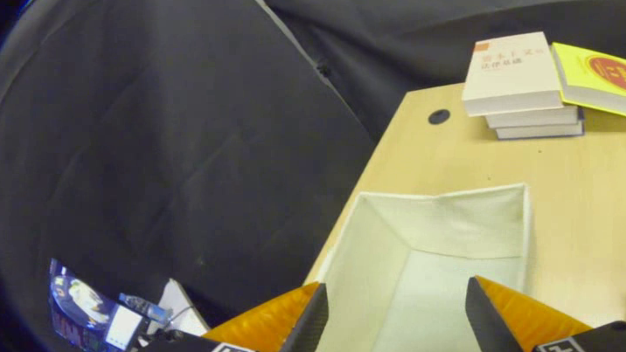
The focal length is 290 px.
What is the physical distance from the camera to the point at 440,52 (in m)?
0.662

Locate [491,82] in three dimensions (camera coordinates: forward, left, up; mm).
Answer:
(393, -291, 188)

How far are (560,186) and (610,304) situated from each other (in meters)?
0.223

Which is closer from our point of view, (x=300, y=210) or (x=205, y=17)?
(x=205, y=17)

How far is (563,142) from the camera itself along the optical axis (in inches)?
13.45

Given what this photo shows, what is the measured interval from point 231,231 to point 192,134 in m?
0.350

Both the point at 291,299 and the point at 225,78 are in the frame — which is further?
the point at 225,78

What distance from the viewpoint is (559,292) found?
223mm

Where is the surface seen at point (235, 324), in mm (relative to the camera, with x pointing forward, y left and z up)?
(104, 38, -70)

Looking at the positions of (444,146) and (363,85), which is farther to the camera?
(363,85)

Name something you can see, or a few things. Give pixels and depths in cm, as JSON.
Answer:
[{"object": "yellow book", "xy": [619, 84], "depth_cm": 22.8}, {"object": "wooden table", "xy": [610, 176], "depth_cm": 24.7}, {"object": "cream fabric storage box", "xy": [435, 212], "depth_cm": 28.8}]

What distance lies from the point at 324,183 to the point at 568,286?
837mm

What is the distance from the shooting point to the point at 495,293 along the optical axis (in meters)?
0.102

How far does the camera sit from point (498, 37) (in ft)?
1.618

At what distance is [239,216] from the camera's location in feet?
2.880

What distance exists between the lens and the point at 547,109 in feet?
1.067

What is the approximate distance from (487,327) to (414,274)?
32.5cm

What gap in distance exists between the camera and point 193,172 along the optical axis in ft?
2.608
